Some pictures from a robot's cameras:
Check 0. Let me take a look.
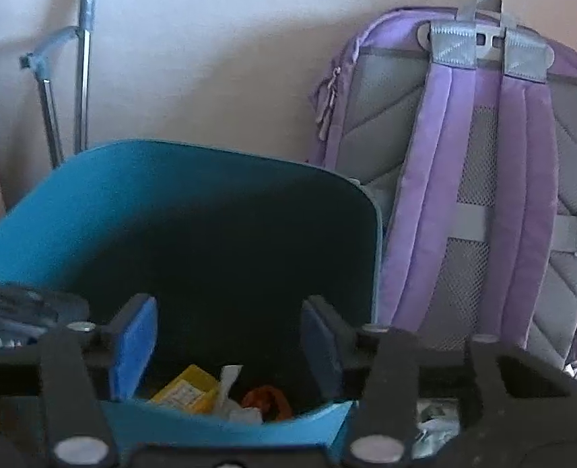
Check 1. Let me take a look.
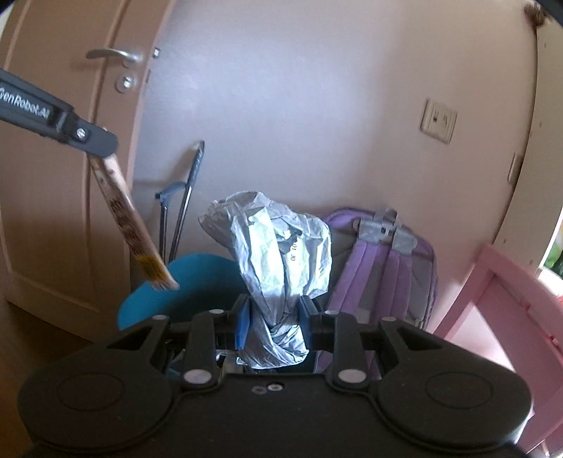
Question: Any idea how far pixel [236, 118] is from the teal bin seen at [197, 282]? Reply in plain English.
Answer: Best guess: 0.388 m.

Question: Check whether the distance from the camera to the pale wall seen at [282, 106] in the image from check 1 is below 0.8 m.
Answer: yes

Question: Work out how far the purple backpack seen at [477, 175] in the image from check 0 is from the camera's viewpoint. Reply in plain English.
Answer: It's roughly 0.464 m from the lens.

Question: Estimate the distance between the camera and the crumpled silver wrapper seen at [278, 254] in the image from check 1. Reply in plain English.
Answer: Its depth is about 0.125 m.

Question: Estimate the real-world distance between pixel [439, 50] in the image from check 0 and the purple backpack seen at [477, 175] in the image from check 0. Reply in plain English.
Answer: I get 0.128 m.

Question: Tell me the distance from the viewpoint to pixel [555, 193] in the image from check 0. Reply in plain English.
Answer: Approximately 0.430 m.

